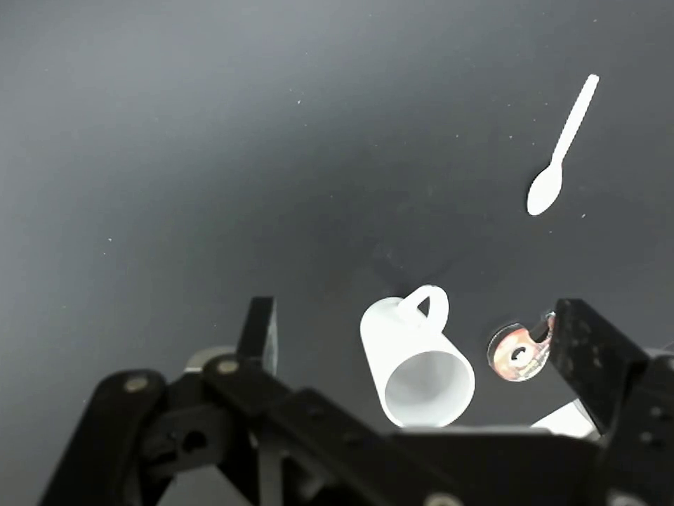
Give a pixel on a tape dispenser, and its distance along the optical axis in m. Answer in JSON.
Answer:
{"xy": [504, 359], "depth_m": 0.593}

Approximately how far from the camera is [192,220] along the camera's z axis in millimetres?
503

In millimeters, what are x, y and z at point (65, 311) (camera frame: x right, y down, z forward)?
(-274, 59, 512)

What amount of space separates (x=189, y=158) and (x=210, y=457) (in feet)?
1.34

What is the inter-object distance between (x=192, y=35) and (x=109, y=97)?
0.302ft

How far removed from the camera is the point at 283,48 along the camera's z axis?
466 millimetres

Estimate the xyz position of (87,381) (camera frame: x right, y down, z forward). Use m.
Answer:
(-0.266, 0.136, 0.540)

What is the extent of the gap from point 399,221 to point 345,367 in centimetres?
17.8

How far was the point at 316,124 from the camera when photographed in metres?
0.49

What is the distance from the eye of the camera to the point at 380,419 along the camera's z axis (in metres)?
0.62

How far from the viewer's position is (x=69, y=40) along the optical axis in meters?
0.44

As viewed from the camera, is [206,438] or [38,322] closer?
[206,438]

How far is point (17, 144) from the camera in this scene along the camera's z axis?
0.46 m

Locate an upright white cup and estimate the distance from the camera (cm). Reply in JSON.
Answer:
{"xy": [391, 344], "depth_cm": 46.7}

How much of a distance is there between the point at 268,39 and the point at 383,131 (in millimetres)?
137

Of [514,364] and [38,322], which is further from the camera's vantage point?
[514,364]

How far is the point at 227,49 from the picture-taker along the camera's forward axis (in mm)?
459

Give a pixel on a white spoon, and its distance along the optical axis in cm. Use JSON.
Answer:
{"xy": [558, 154], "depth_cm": 53.9}

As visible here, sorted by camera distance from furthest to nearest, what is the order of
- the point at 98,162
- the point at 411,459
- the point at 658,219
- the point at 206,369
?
1. the point at 658,219
2. the point at 98,162
3. the point at 206,369
4. the point at 411,459

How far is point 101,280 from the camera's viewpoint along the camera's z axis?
1.666ft
